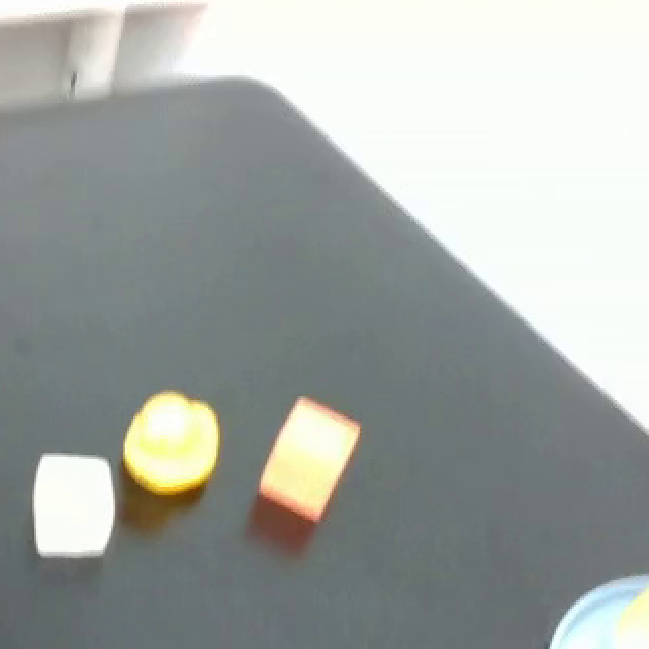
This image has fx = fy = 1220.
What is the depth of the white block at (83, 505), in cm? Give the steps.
Actual size ≈ 3.8 cm
Edge pixels: (33, 505), (114, 505)
Size in the image = 114 − 33 = 81 px
Distance = focal length × actual size / size in the image = 1220 × 3.8 / 81 = 57.2 cm
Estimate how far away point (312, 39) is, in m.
0.89
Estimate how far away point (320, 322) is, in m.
0.71
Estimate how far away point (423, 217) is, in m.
0.86
